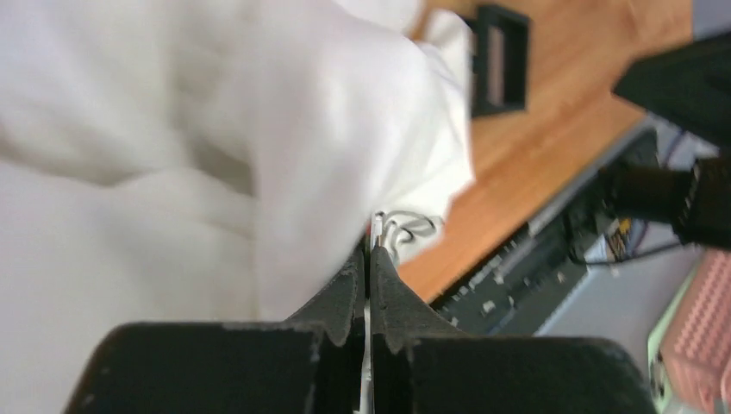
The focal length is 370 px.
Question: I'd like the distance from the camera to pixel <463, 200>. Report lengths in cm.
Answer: Maybe 29.6 centimetres.

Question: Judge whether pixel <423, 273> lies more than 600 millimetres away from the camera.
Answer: Nope.

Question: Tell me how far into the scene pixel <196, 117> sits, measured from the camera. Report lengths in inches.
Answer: It's 6.5 inches away.

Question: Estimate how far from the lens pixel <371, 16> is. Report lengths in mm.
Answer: 218 millimetres or so.

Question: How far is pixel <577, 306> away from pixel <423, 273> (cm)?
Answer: The distance is about 25.6 centimetres.

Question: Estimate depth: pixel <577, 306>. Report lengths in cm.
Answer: It's 43.2 centimetres away.

